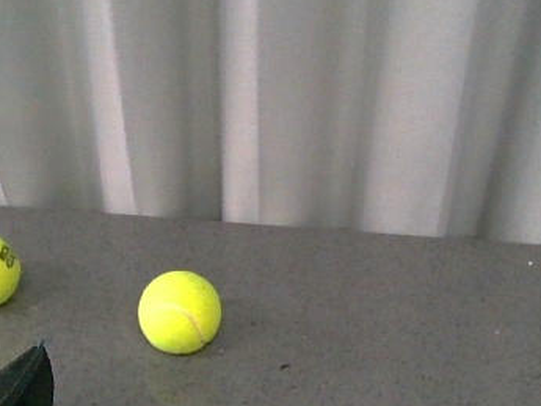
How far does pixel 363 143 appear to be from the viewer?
2.272ft

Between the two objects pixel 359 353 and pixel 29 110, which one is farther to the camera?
pixel 29 110

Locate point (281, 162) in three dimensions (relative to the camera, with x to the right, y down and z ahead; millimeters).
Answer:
(12, -44, 685)

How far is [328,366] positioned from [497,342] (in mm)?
156

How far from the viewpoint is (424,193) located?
2.260ft

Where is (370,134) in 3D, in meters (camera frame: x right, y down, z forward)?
(0.108, -0.074, 0.681)

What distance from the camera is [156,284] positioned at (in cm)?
50.5

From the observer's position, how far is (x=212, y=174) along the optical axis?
72.5 cm

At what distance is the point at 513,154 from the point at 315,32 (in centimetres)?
25.8

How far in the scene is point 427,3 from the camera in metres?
0.592

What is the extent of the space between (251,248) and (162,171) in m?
0.138

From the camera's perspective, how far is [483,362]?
0.522 meters

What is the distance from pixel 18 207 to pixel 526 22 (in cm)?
58.8

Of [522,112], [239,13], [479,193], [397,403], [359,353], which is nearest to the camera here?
[397,403]

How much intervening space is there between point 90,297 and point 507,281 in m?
0.412

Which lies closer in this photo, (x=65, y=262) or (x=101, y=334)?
(x=101, y=334)

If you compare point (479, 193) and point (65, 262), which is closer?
point (65, 262)

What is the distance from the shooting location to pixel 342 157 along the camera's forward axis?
71.1 centimetres

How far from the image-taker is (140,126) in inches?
26.35

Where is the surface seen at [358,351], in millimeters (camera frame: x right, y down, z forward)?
(74, 126, 526)

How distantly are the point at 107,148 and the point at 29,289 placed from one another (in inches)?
7.19

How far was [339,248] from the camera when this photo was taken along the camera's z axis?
0.679 metres

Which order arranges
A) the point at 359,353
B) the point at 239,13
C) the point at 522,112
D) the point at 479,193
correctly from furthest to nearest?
the point at 479,193
the point at 522,112
the point at 239,13
the point at 359,353
